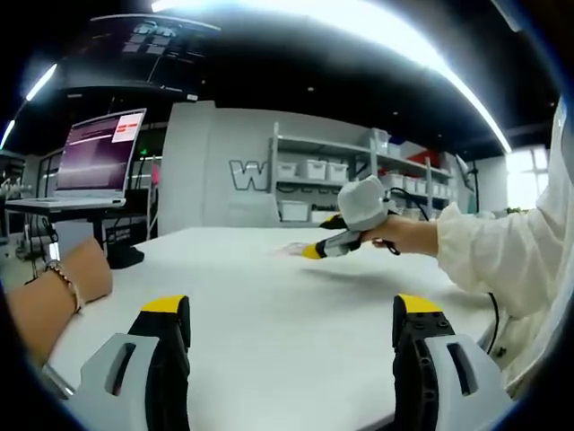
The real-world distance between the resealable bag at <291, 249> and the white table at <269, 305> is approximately 1.0 ft.
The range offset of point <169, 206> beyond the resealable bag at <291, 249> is 6.0 ft.
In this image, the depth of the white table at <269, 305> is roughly 0.7 ft.
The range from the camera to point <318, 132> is 10.7 ft.
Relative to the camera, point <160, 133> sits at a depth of 8.5 ft.
